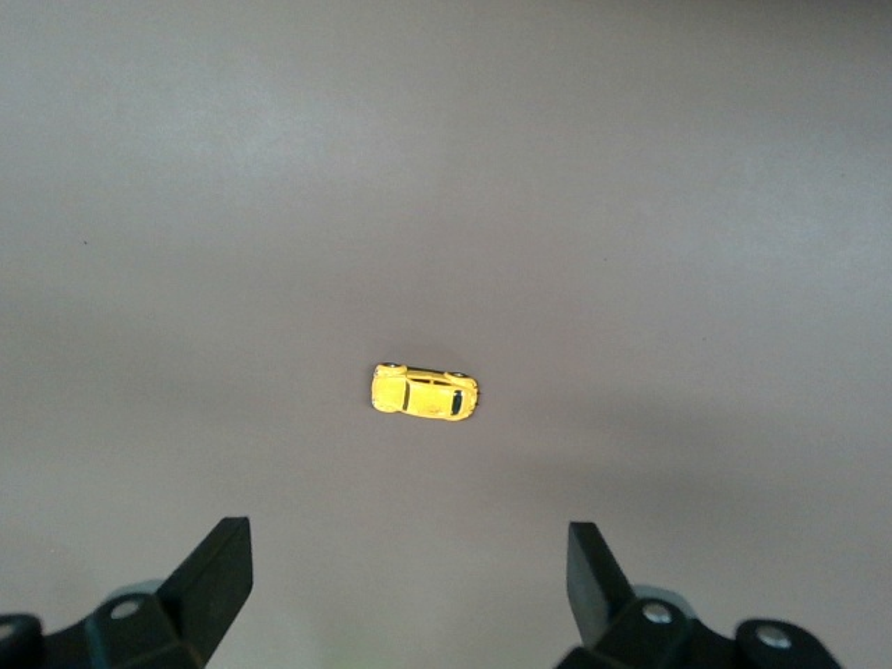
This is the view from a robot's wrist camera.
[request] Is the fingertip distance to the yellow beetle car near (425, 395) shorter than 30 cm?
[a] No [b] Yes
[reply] [a] No
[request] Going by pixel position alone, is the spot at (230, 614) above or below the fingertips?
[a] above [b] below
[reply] [b] below
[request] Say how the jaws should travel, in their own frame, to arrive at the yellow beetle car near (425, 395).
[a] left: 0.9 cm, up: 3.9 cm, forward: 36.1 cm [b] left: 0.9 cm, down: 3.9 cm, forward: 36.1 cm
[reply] [b] left: 0.9 cm, down: 3.9 cm, forward: 36.1 cm
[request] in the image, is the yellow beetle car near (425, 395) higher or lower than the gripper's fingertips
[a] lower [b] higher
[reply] [b] higher
